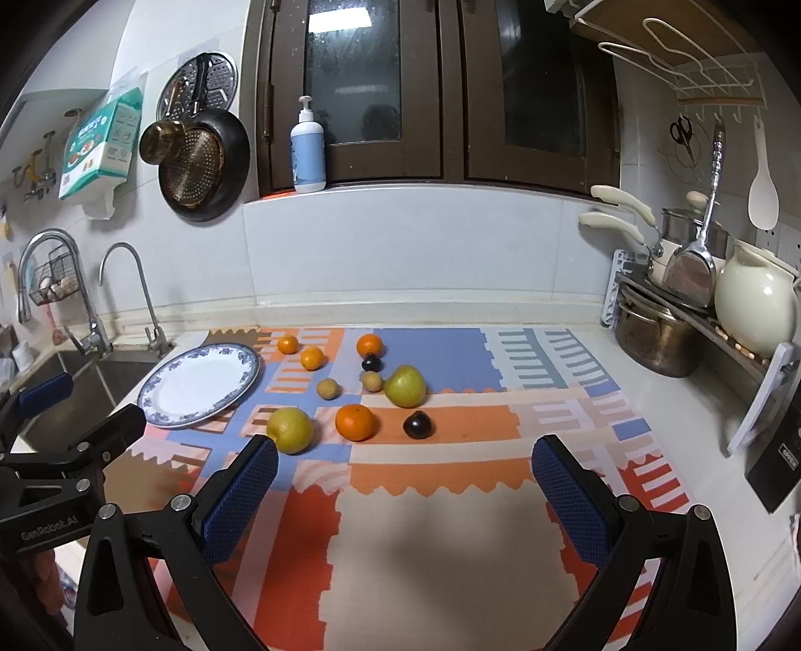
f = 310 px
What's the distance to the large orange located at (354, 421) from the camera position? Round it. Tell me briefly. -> The camera is 30 cm from the large orange located at (354, 421).
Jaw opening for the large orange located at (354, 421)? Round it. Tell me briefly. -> About 4 cm.
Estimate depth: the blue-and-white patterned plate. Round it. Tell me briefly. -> About 40 cm.
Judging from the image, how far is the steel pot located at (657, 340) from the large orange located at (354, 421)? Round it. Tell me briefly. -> Looks like 48 cm.
